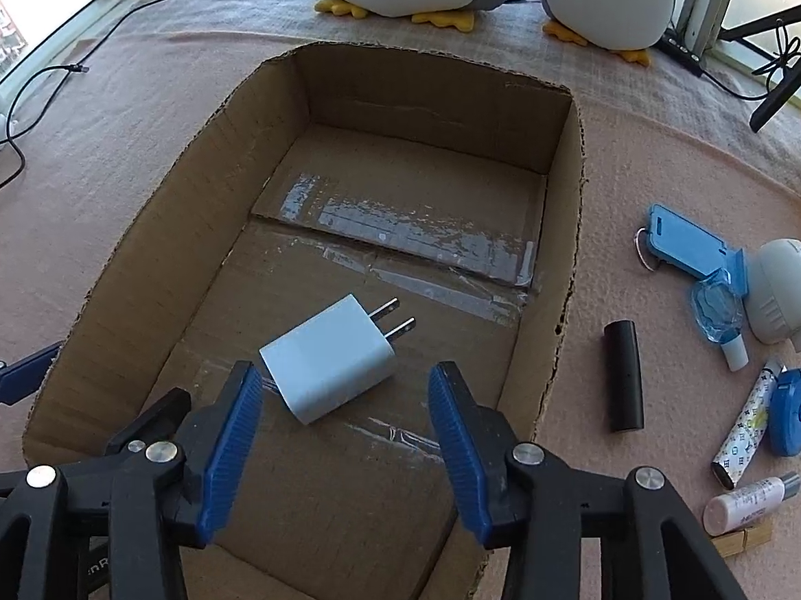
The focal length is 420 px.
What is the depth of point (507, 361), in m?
0.172
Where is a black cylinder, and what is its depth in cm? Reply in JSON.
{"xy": [624, 383], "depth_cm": 15.0}
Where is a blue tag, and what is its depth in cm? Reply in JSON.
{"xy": [686, 243], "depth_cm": 18.2}
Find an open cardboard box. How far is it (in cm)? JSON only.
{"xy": [565, 267], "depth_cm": 13.3}
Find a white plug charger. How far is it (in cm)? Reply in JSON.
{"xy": [332, 366], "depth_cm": 15.9}
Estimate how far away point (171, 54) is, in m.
0.359
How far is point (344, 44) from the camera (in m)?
0.208
